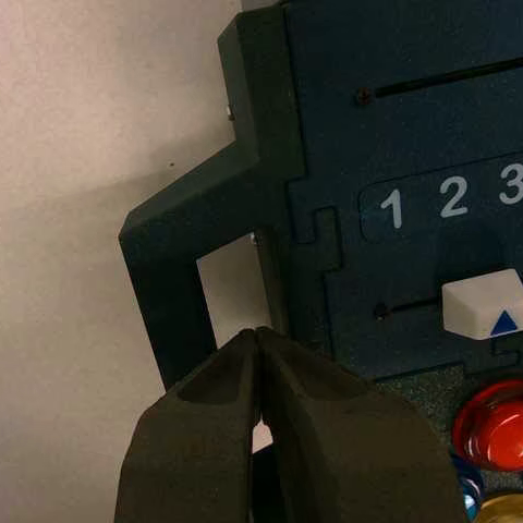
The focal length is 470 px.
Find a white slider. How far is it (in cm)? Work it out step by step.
Location: (485, 304)
Edges: (478, 275), (493, 338)
Size in pixels = √((493 - 478)² + (338 - 275)²) = 65 px
Actual size ≈ 1.6 cm
Distance from the camera = focal length × actual size / size in pixels = 470 × 1.6 / 65 = 11.6 cm
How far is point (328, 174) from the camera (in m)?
0.110
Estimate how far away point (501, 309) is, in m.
0.112
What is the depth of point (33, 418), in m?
0.237
